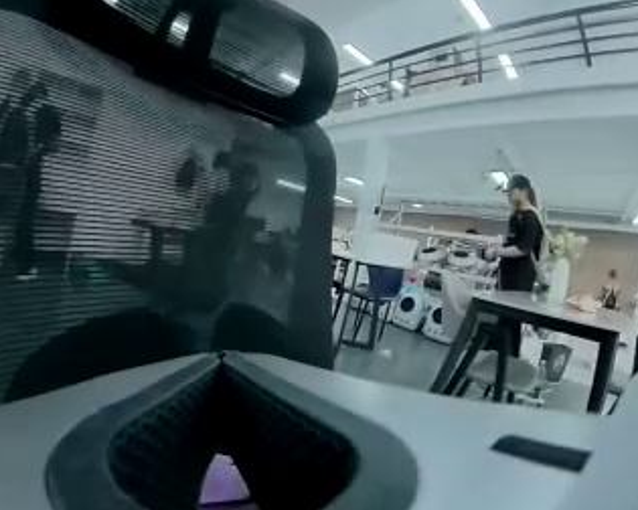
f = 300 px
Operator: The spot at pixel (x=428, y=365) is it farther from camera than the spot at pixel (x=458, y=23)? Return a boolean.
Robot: False
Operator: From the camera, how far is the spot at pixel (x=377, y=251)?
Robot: I'd estimate 2.16 m.
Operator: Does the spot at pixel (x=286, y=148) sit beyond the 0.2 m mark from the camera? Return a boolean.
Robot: True
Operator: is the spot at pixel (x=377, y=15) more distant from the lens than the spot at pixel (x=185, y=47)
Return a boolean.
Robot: True
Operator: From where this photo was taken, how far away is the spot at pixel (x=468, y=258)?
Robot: It's 3.35 m away.
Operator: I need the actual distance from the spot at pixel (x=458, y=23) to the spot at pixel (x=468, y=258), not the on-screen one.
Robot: It's about 4.79 m.
